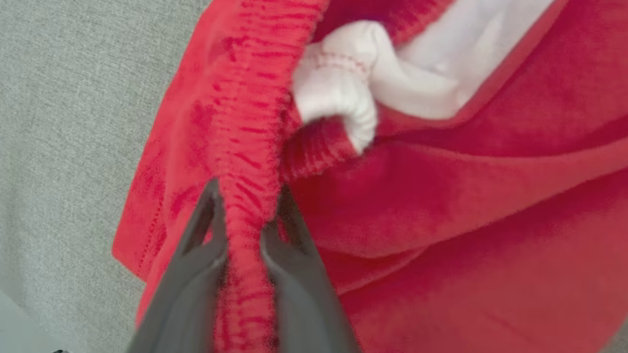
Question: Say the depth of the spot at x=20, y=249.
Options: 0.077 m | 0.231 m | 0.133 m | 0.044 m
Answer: 0.231 m

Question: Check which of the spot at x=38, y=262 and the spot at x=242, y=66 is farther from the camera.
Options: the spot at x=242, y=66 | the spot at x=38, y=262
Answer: the spot at x=38, y=262

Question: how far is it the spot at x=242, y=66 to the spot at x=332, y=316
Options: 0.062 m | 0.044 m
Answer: 0.044 m

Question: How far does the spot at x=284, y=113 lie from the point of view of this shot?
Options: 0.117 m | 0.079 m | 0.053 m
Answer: 0.079 m

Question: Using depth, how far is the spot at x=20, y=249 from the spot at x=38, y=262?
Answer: 0.019 m

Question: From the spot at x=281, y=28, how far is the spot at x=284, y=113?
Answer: 0.015 m

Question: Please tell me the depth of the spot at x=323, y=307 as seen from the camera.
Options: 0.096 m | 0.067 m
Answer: 0.067 m

